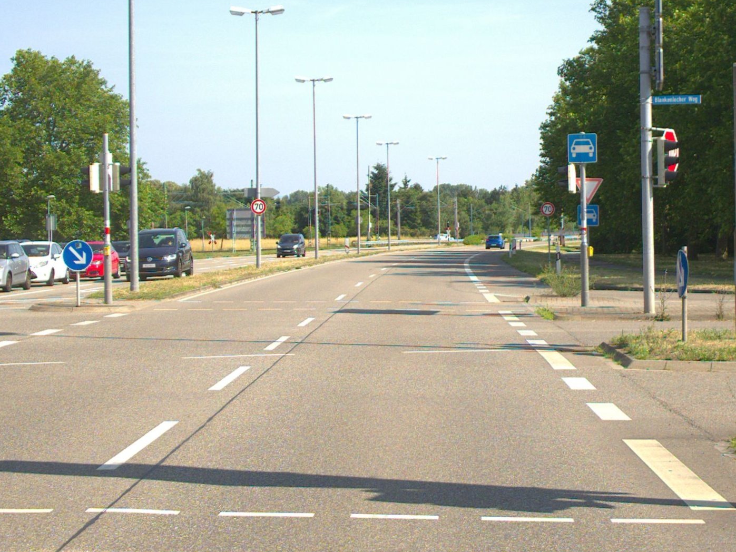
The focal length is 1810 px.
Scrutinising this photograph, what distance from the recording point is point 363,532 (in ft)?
30.5

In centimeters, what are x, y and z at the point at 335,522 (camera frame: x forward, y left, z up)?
(966, 17, -131)

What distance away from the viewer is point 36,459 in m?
12.1

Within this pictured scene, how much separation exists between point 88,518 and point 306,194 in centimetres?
6192

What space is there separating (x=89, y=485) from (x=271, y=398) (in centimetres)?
567

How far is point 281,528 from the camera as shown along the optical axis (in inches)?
372

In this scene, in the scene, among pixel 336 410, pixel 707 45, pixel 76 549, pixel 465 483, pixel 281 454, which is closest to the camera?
pixel 76 549

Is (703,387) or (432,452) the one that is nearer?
(432,452)

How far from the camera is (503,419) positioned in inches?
590

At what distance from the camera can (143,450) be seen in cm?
1263

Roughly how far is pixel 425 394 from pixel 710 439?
4.14m

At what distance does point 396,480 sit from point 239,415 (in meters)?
4.04

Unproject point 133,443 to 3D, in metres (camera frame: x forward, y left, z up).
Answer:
(13.04, 1.69, -1.20)

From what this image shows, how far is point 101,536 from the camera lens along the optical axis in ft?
29.3

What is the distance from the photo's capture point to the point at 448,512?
1001cm

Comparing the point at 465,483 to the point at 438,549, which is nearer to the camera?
the point at 438,549

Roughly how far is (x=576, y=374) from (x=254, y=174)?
52.9m

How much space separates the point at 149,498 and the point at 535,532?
2.38 metres

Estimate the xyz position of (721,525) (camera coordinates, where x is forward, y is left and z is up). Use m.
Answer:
(9.44, -1.85, -1.30)

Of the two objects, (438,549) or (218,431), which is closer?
(438,549)

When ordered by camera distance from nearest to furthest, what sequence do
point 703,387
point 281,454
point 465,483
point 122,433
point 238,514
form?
point 238,514 < point 465,483 < point 281,454 < point 122,433 < point 703,387

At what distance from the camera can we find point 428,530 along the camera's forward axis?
9.32m

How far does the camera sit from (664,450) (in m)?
12.9
